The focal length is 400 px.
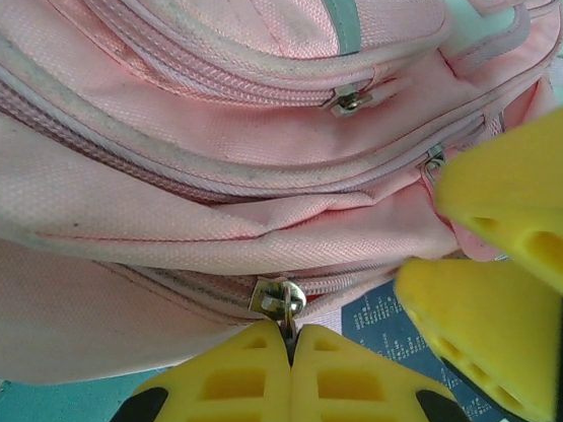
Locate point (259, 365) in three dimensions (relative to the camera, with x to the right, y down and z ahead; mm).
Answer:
(-4, 28, 73)

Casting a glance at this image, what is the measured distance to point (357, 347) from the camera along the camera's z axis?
0.264 feet

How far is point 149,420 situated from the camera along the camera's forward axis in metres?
0.057

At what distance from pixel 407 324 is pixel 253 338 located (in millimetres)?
199

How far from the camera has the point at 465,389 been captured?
0.893 feet

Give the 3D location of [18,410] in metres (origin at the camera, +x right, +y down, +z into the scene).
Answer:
(-0.106, 0.080, 0.164)

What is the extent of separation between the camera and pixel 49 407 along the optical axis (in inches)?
6.62

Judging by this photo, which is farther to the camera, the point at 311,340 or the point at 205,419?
the point at 311,340

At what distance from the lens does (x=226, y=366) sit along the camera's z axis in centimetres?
7.3

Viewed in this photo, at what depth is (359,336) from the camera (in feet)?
0.793

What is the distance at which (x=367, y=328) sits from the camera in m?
0.245

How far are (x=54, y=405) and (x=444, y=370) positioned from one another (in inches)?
8.95

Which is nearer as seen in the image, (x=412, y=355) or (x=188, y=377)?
(x=188, y=377)

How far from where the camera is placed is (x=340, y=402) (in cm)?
6.2

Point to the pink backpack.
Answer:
(224, 157)

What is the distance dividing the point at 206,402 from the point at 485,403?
0.285 m

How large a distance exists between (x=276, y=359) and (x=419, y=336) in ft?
0.700

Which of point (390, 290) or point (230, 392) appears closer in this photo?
point (230, 392)
